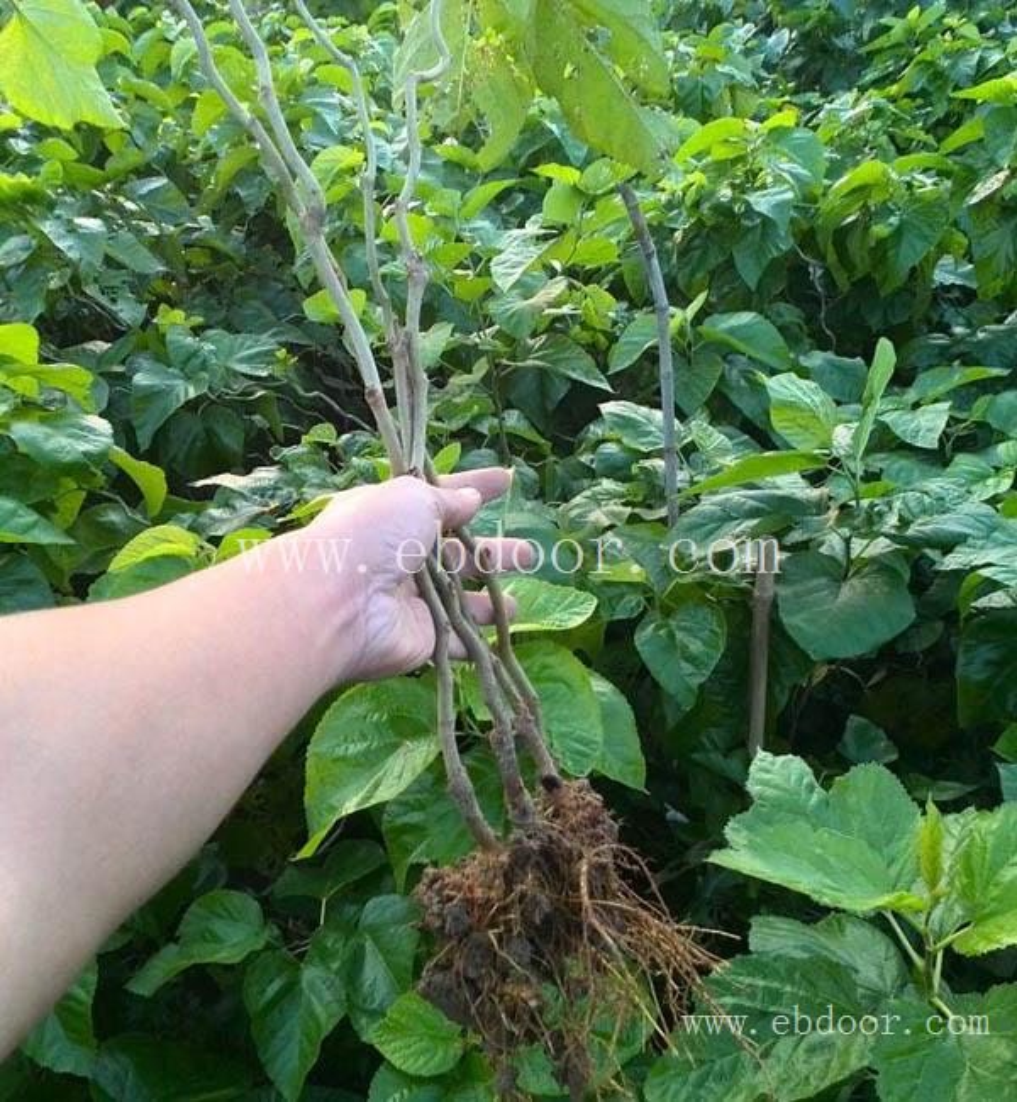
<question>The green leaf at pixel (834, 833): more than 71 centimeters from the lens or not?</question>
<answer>Yep.</answer>
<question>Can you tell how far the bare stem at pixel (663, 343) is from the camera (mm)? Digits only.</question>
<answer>1262</answer>
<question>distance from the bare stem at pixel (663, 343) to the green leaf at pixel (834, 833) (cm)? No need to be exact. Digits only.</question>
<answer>47</answer>
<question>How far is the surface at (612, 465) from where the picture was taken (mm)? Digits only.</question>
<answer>1417</answer>
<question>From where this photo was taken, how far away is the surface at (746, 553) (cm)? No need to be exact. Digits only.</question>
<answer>119</answer>
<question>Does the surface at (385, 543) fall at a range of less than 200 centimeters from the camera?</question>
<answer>Yep.</answer>
